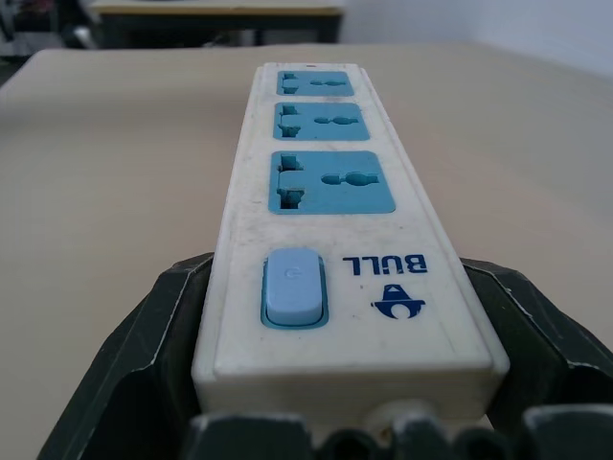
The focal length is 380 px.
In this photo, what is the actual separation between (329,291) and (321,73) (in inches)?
5.32

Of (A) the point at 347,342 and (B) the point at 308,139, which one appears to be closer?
(A) the point at 347,342

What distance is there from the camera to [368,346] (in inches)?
2.48

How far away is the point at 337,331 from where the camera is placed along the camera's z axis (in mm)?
65

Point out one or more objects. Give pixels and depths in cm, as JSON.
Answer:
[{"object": "bar", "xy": [327, 210], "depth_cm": 9.1}]

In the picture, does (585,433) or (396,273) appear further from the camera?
(396,273)

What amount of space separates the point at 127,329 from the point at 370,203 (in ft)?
0.197

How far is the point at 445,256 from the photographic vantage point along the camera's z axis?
7.8 centimetres

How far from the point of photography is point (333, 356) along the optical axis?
62 mm

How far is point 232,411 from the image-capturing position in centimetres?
6.4

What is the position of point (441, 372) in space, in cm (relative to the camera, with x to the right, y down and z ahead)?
(2.3, 2.3, 6.1)

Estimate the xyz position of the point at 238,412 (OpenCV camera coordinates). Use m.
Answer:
(-0.011, 0.031, 0.064)

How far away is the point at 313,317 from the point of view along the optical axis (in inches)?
2.58

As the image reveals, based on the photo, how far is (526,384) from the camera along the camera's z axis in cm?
6.2

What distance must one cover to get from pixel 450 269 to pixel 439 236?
0.011 m

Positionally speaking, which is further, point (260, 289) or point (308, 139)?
point (308, 139)

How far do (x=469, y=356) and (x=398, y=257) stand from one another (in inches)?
0.92

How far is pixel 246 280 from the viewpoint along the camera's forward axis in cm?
7.3
